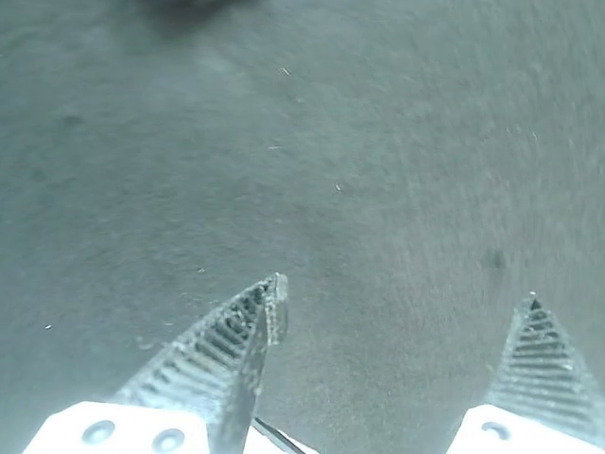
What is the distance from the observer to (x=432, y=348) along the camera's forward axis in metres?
0.240

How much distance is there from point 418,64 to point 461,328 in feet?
0.472

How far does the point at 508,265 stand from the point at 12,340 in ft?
0.876

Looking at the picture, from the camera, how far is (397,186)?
224mm

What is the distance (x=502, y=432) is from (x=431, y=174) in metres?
0.165

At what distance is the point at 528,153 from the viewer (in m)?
0.227

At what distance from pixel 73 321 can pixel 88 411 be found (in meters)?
0.169

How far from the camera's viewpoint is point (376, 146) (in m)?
0.220

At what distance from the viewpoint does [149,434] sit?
0.240 feet

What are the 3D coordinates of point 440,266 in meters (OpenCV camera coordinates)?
(0.069, 0.021, 0.233)

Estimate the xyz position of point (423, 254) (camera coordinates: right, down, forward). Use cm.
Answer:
(6.0, 1.5, 23.1)

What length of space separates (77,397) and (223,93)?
0.178 meters

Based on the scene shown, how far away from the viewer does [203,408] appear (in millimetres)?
83

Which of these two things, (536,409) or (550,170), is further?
(550,170)

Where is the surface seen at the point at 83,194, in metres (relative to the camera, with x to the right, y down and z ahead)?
(-0.114, -0.016, 0.213)

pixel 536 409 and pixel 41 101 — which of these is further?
pixel 41 101

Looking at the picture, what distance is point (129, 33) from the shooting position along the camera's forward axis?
20.3 cm

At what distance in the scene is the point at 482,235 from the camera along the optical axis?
0.232m

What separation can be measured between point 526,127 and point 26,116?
250 millimetres

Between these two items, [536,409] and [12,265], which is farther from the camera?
[12,265]

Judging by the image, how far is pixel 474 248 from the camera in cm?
23.3
